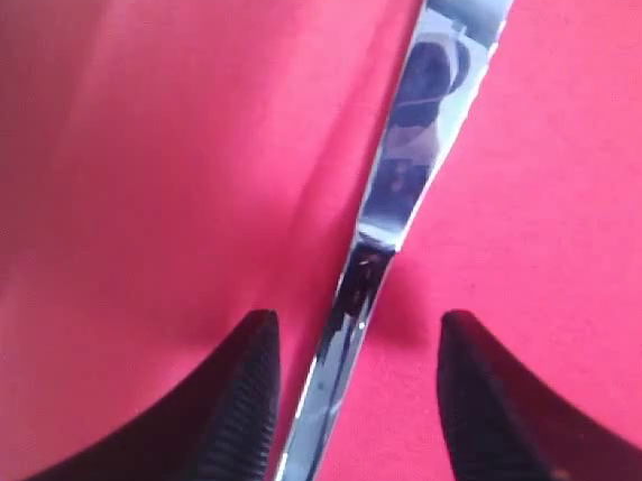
Q1. What is the forward (approach-axis) distance from the jaw tips to the knife at [432, 140]?
A1. 1.7 centimetres

Q2. The knife at [432, 140] - right of the hand or not?
A2. yes

Q3. Need the vertical delta between the gripper's pointing axis and the knife at [432, 140] in gripper coordinates.
A3. 4.3 centimetres up

